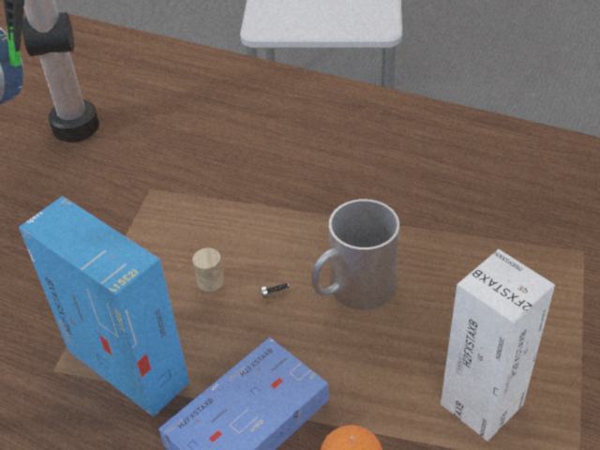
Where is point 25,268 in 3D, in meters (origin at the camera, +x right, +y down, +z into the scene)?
(-0.368, 0.058, 1.142)

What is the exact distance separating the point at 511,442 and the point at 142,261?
1.461 ft

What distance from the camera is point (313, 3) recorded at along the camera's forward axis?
2.408 m

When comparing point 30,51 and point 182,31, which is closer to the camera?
point 30,51

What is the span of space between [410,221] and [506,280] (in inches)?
14.33

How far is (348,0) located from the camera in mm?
2410

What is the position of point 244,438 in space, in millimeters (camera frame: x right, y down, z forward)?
(-59, 227, 906)

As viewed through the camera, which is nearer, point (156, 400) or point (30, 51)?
point (156, 400)

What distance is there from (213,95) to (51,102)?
0.877 feet

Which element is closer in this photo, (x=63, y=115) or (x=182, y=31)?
(x=63, y=115)

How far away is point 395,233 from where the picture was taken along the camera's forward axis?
3.289 ft

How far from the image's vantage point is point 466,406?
0.926m

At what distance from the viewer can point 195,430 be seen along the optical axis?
3.001 ft

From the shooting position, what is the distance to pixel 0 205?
1230 mm

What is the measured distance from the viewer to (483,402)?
89.6 centimetres

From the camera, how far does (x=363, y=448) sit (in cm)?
86.6

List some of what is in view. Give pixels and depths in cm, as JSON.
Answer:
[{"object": "box", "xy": [249, 405], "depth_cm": 93.4}]

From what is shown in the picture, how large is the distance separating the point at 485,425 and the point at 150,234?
522 mm
